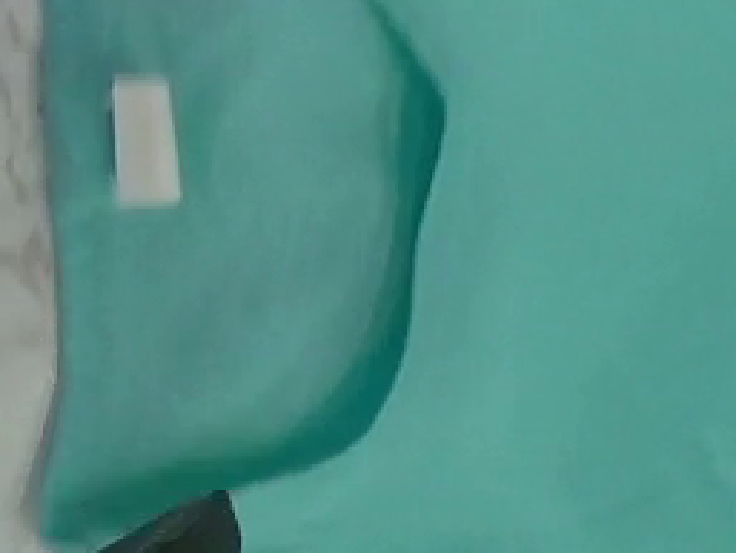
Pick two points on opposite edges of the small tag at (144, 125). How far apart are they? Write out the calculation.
Physical size ~ 2.8 cm
Edge pixels: (142, 77), (149, 206)
Size in the image = sqrt((149 - 142)**2 + (206 - 77)**2) = 129 px
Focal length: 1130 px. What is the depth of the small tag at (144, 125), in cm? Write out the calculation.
Depth = focal length * physical size / size in the image = 1130 * 2.8 / 129 = 24.5 cm
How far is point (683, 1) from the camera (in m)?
0.332
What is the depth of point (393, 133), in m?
0.283
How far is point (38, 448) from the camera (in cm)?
24.4
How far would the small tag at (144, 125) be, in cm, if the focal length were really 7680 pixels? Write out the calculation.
Depth = focal length * physical size / size in the image = 7680 * 2.8 / 129 = 166.7 cm
